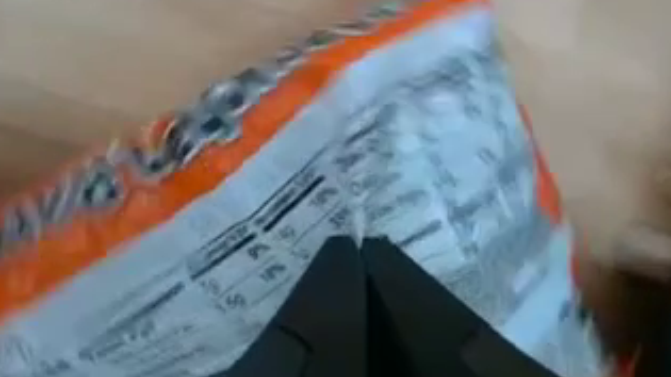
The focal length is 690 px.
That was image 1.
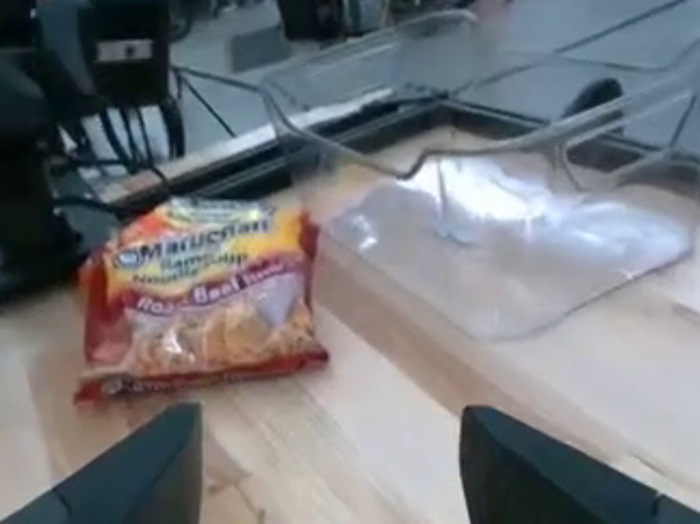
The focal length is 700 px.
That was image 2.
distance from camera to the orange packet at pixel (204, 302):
40.0 cm.
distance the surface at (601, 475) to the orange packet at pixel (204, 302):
33.6 cm.
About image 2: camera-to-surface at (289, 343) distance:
37.9 cm.
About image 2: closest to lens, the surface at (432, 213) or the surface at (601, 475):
The surface at (601, 475).
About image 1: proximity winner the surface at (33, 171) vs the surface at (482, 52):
The surface at (33, 171).
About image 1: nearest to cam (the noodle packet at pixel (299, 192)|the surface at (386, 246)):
The surface at (386, 246).
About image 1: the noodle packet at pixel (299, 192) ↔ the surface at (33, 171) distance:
5.2 cm.
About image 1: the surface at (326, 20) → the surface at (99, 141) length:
5.6 cm.
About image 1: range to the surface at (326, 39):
14.5 cm.
